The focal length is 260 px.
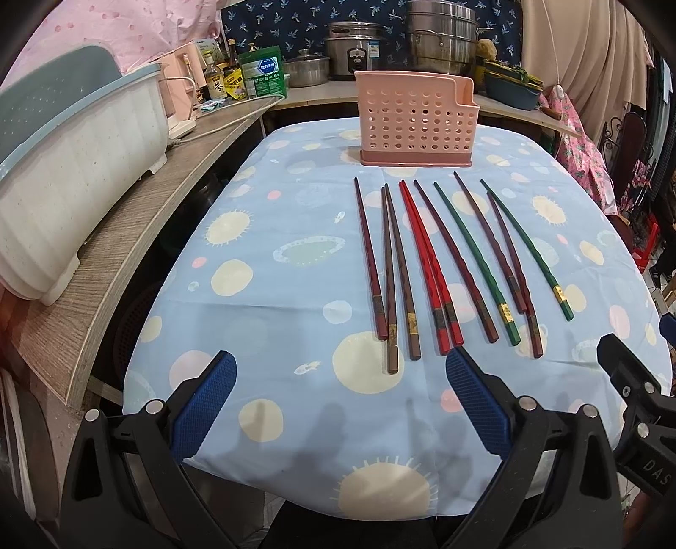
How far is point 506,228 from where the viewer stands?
0.259 meters

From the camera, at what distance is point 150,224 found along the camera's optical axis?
0.762 feet

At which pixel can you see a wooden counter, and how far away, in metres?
(127, 237), 0.226 metres

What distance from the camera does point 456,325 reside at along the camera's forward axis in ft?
0.632

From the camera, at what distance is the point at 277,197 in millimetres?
341

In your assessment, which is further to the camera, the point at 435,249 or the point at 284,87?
the point at 284,87

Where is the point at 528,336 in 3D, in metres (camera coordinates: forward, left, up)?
(0.178, -0.167, -0.055)

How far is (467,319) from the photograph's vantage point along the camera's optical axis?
0.199m

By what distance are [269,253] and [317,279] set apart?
0.216 feet

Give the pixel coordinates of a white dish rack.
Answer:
(72, 169)

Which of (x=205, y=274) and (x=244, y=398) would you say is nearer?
(x=244, y=398)

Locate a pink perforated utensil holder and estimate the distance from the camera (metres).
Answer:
[417,120], 0.310 metres

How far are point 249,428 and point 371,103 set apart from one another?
0.393m

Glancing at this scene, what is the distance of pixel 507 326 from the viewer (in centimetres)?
18.6

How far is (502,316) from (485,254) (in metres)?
0.076

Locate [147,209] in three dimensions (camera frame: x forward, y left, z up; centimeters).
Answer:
(25.8, 24.2, 8.2)

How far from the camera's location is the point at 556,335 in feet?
0.565

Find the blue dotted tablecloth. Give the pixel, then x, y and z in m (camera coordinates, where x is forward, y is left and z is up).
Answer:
(262, 262), at (0.265, 0.079, 0.012)

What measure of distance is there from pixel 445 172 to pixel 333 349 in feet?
1.007

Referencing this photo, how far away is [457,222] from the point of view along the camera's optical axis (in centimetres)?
27.3

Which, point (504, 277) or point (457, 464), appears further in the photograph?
point (504, 277)
